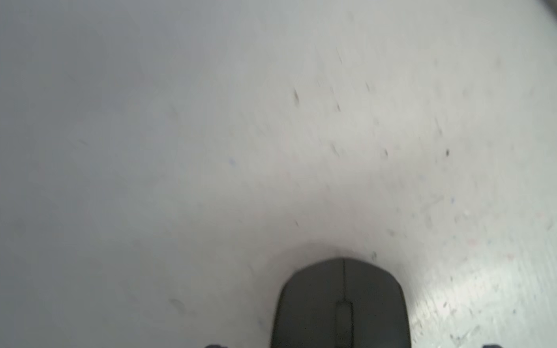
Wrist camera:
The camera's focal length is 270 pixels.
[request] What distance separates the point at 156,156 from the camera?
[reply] 13.1 centimeters
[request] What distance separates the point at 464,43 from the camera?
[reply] 12.0 centimeters
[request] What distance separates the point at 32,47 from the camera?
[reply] 13.8 centimeters
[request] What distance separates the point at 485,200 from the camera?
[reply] 11.6 centimeters
